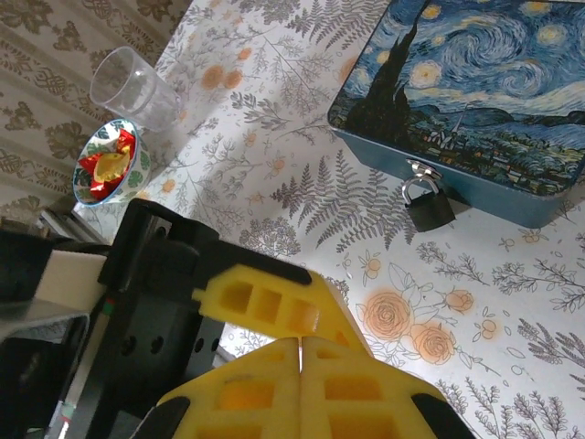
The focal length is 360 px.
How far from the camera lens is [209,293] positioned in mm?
118

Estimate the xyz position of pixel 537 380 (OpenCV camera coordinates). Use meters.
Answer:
(0.163, 0.109, 0.237)

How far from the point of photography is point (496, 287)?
264 mm

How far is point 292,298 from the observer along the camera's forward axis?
0.393ft

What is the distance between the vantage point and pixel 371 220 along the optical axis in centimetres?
32.5

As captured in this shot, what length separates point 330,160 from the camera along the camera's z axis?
36.4 centimetres

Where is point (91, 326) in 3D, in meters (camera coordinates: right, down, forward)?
(-0.074, 0.039, 0.129)

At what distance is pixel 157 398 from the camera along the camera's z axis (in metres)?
0.136

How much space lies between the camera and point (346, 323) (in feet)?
0.390

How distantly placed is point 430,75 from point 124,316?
9.76 inches

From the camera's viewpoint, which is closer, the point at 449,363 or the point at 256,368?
the point at 256,368

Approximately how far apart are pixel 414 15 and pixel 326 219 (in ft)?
0.610

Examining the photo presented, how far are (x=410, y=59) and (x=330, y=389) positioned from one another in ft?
0.860

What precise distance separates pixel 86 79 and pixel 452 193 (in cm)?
59.3

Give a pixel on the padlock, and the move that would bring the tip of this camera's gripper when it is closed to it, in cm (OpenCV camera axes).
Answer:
(429, 208), offset (10.3, -4.4, 18.4)

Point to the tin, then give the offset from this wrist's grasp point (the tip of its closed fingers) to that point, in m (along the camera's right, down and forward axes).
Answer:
(474, 91), offset (0.119, -0.122, 0.144)

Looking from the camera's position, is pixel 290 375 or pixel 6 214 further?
pixel 6 214

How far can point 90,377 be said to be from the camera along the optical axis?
0.378ft

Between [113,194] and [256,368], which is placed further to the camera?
[113,194]

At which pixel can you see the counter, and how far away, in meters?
[303,165], 0.379 meters
